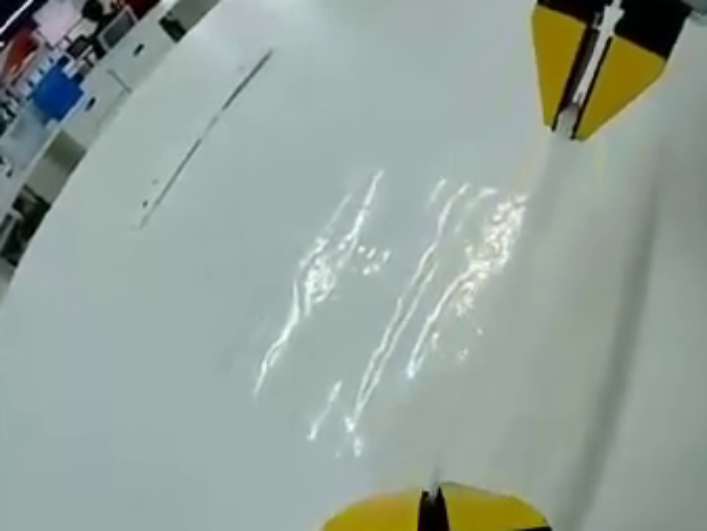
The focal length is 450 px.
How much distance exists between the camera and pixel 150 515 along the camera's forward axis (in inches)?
10.11

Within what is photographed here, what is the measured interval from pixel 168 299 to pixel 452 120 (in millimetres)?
276

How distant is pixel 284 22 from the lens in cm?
63.4

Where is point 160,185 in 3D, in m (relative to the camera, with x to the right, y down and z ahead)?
(-0.241, -0.098, 0.507)

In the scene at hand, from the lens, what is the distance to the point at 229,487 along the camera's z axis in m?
0.236

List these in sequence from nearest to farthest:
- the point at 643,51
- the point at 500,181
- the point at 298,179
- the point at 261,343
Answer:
the point at 643,51 < the point at 500,181 < the point at 261,343 < the point at 298,179

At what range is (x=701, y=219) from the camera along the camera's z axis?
6.87 inches

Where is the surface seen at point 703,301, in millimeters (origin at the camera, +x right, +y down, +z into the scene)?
(160, 16, 157)

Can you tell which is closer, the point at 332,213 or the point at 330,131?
the point at 332,213

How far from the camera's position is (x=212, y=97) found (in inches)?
22.99

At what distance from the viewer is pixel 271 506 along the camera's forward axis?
217 mm

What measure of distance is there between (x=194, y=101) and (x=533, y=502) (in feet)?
2.194

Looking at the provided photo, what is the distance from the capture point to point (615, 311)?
0.179m

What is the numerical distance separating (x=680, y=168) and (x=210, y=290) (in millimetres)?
336

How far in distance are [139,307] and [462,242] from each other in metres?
0.307

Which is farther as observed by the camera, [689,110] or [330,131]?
[330,131]

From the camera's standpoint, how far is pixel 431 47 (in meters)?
0.375
